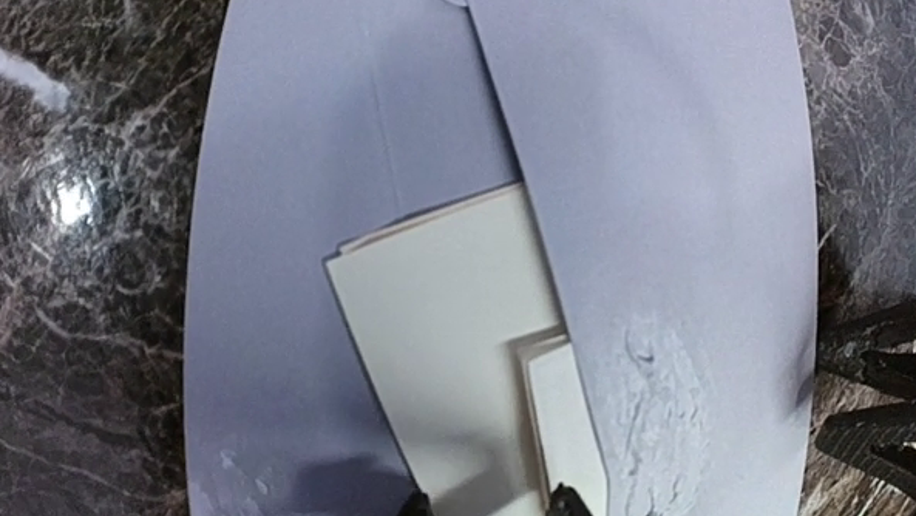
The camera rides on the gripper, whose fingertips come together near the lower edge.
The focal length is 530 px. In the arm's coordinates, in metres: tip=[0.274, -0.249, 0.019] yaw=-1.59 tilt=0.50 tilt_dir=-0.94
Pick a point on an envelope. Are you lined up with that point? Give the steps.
Envelope: pixel (403, 74)
Spot straight below the gripper: (486, 501)
Offset right in the image ≈ -0.013 m
Offset up in the image ≈ 0.080 m
Image right, in the arm's axes = (cos(yaw), sin(yaw)) = (cos(-1.59), sin(-1.59)) = (-0.019, -1.000)
Image up, in the arm's axes = (-sin(yaw), cos(yaw)) = (1.000, -0.019)
Move = offset right × image right + offset up × image up = -0.013 × (-0.019, -1.000) + 0.080 × (1.000, -0.019) = (0.080, 0.011) m
Goal = tip + move = (0.274, -0.249) + (0.080, 0.011) = (0.354, -0.238) m
Length of the move = √(0.080² + 0.011²) = 0.081 m
Lined up (within 0.02 m)? 0.081 ≥ 0.02, so no
